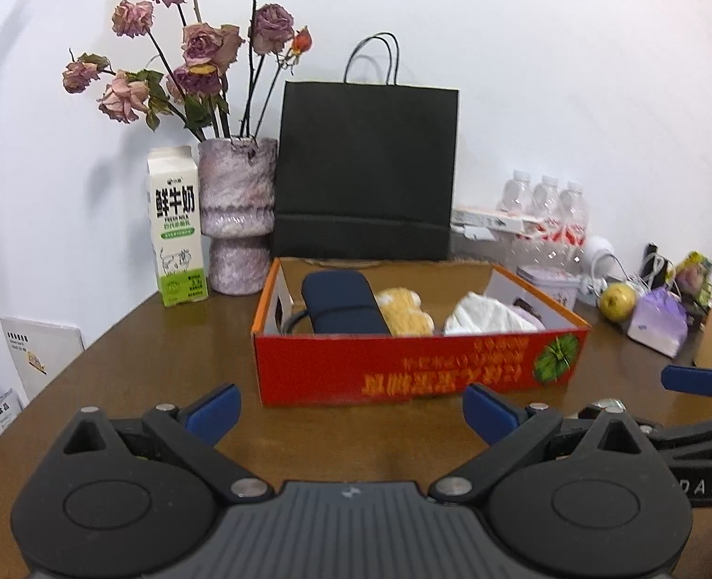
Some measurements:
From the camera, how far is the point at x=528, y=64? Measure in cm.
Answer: Its depth is about 49.8 cm.
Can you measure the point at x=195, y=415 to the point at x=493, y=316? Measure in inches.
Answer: Around 12.5 in, point to point.
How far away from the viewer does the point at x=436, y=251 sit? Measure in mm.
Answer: It's 502 mm away.
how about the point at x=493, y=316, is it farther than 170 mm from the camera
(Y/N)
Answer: Y.
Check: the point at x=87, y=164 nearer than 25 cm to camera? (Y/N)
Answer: N.
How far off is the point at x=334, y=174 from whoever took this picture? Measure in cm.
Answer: About 47.5 cm.
